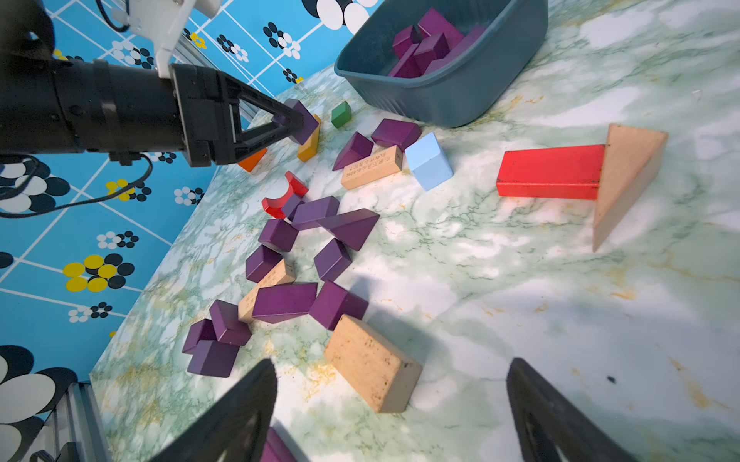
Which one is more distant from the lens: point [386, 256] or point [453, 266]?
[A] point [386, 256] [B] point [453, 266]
A

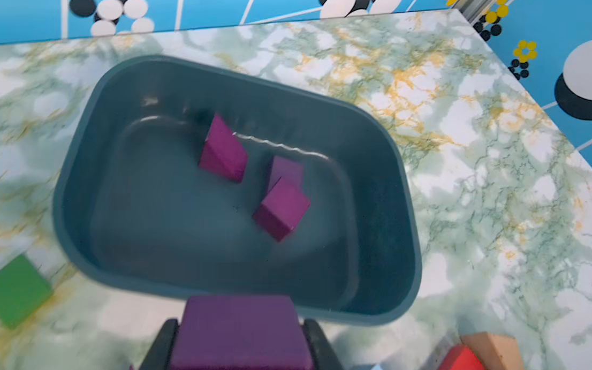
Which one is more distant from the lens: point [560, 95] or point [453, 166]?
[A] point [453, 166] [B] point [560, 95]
B

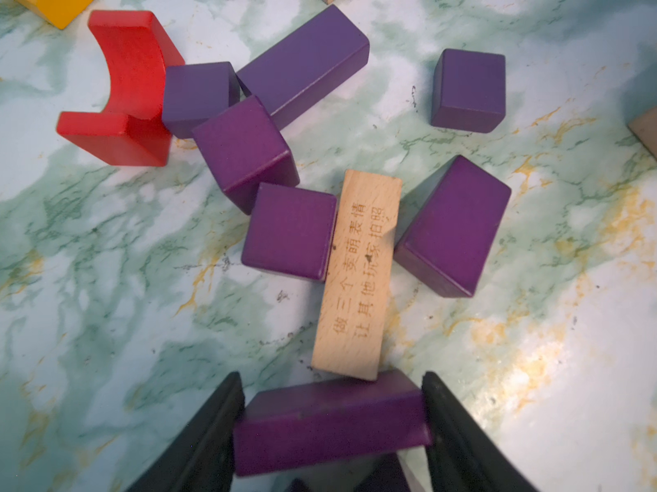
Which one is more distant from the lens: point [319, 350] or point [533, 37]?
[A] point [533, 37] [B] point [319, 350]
A

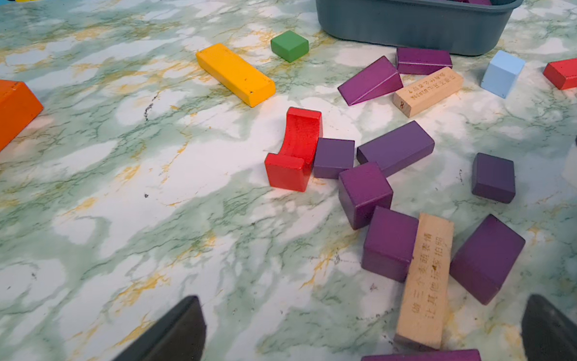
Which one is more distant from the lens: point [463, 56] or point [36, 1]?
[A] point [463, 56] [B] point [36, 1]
B

